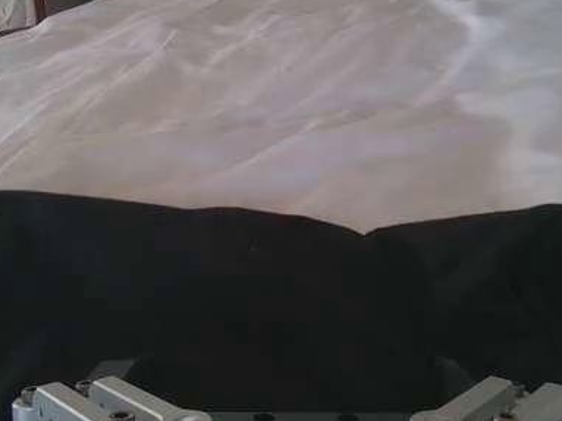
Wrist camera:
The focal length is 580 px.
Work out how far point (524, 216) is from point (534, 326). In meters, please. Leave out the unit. 0.046
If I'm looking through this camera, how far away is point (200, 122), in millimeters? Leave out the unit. 475
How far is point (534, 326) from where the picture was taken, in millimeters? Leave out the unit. 207
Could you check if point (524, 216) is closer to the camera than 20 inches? yes
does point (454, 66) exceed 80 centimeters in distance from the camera no
